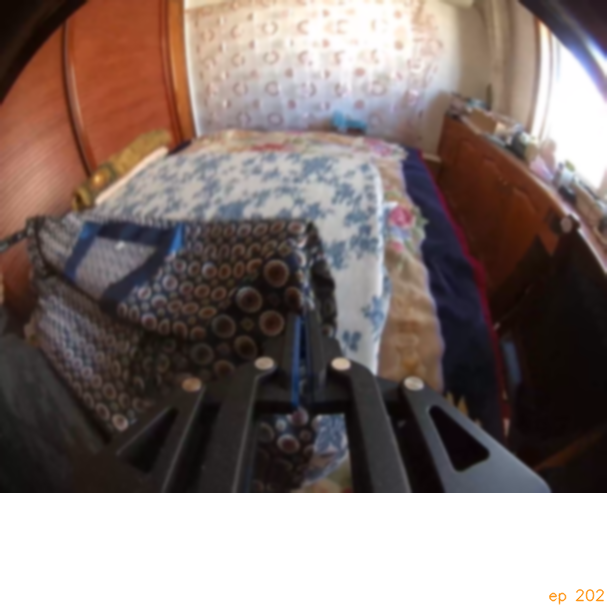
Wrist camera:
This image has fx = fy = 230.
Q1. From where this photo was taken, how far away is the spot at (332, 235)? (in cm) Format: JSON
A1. {"result_cm": 27.8}

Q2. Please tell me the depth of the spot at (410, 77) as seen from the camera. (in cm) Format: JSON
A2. {"result_cm": 135.5}

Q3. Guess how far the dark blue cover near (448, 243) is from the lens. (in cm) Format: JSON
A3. {"result_cm": 64.2}

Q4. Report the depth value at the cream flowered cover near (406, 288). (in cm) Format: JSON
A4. {"result_cm": 53.2}

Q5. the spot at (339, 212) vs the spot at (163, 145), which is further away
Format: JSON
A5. {"result": "spot at (163, 145)"}

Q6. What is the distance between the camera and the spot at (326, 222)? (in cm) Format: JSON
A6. {"result_cm": 29.7}

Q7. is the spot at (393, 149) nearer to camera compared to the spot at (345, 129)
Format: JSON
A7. {"result": true}

